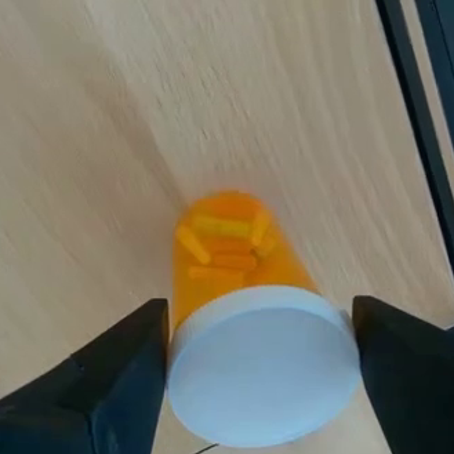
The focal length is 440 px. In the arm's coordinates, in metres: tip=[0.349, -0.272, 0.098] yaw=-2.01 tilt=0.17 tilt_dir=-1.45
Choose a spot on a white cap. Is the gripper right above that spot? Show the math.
White cap: at (264, 374)
Where the gripper would land: (255, 321)
Error right in the image ≈ -0.002 m
Error up in the image ≈ -0.005 m
Image right, in the arm's axes = (cos(yaw), sin(yaw)) = (cos(-2.01), sin(-2.01)) = (-0.425, -0.905)
Image up, in the arm's axes = (-sin(yaw), cos(yaw)) = (0.905, -0.425)
Move = error right × image right + error up × image up = -0.002 × (-0.425, -0.905) + (-0.005) × (0.905, -0.425) = (-0.004, 0.004) m
Goal = tip + move = (0.349, -0.272) + (-0.004, 0.004) = (0.345, -0.268) m
Length of the move = √((-0.004)² + 0.004²) = 0.006 m
Lined up (within 0.02 m)? 0.006 < 0.02, so yes
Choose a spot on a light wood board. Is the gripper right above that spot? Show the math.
Light wood board: at (6, 131)
Where the gripper would land: (255, 321)
Error right in the image ≈ -0.070 m
Error up in the image ≈ 0.045 m
Image right, in the arm's axes = (cos(yaw), sin(yaw)) = (cos(-2.01), sin(-2.01)) = (-0.425, -0.905)
Image up, in the arm's axes = (-sin(yaw), cos(yaw)) = (0.905, -0.425)
Move = error right × image right + error up × image up = -0.070 × (-0.425, -0.905) + 0.045 × (0.905, -0.425) = (0.070, 0.044) m
Goal = tip + move = (0.349, -0.272) + (0.070, 0.044) = (0.419, -0.228) m
Length of the move = √(0.070² + 0.044²) = 0.083 m
Lined up (within 0.02 m)? 0.083 ≥ 0.02, so no
